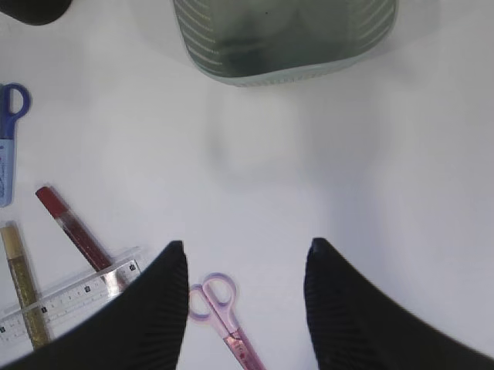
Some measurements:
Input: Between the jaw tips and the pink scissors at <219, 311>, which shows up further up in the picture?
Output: the jaw tips
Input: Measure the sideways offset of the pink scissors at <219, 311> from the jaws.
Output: left 21 mm
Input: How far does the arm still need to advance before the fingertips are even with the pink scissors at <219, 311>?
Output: ~172 mm
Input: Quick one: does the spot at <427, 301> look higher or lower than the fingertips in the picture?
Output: lower
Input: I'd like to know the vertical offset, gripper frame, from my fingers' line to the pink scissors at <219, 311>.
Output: down 196 mm
